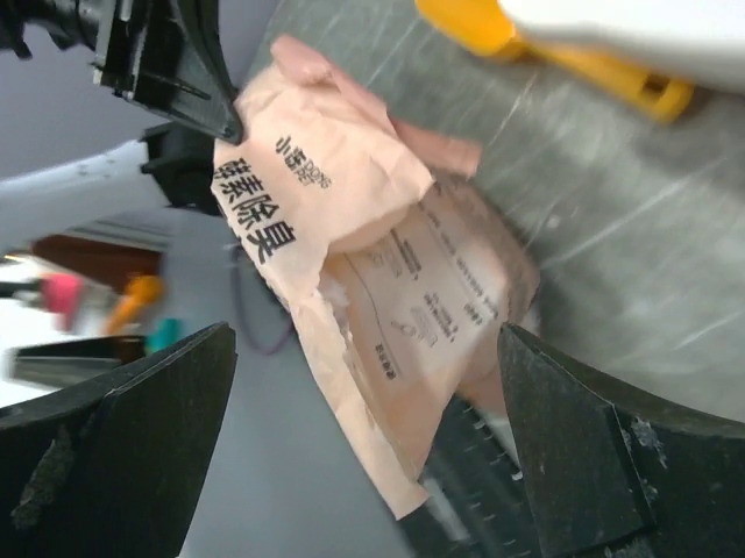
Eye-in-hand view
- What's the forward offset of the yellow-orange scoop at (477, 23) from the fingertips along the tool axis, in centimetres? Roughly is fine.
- 27 centimetres.
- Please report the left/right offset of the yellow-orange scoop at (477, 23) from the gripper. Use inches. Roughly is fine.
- Right: 3 inches.
